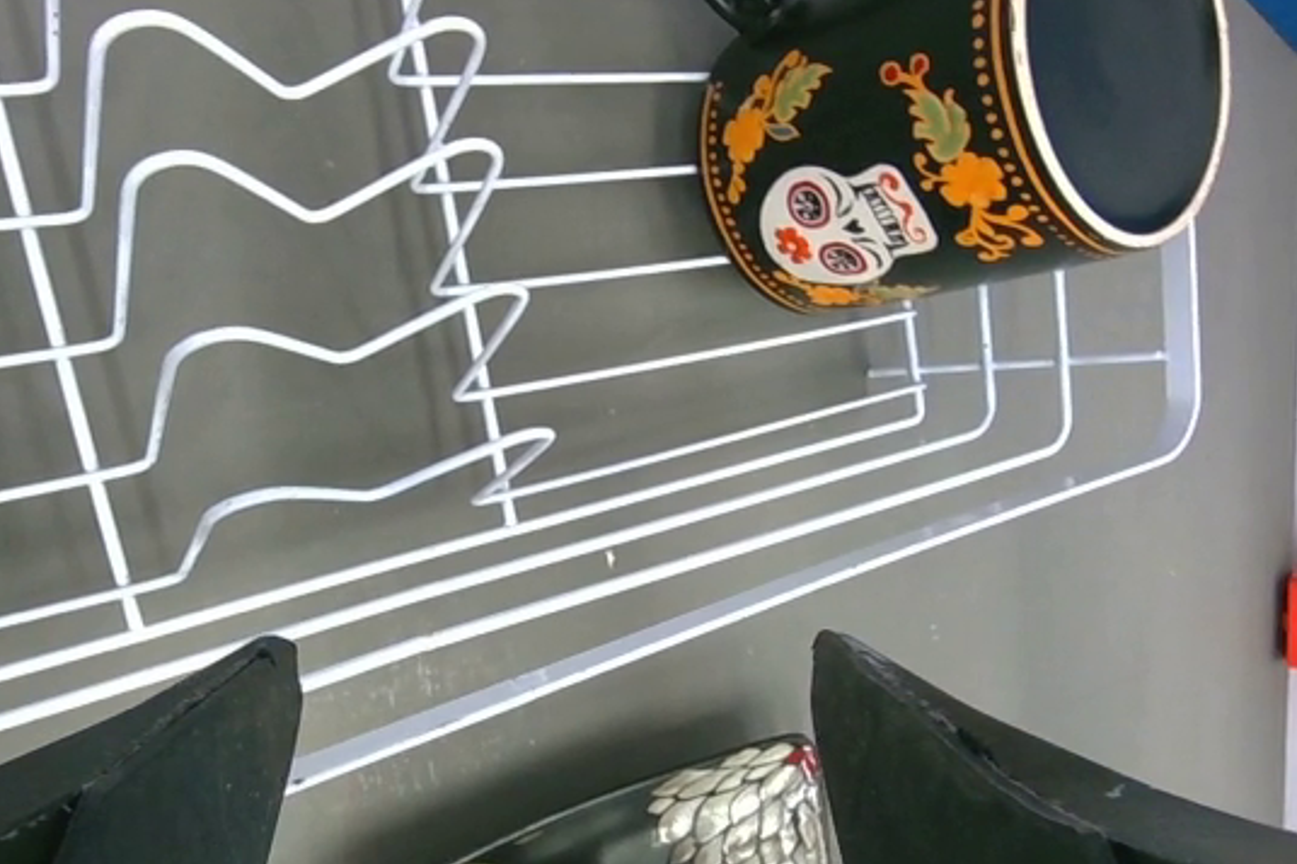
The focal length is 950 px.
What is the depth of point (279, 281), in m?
0.269
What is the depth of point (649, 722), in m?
0.353
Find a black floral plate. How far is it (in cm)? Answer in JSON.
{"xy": [707, 855], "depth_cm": 36.0}
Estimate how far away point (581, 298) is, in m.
0.317
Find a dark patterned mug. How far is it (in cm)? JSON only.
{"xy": [927, 122], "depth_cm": 24.3}
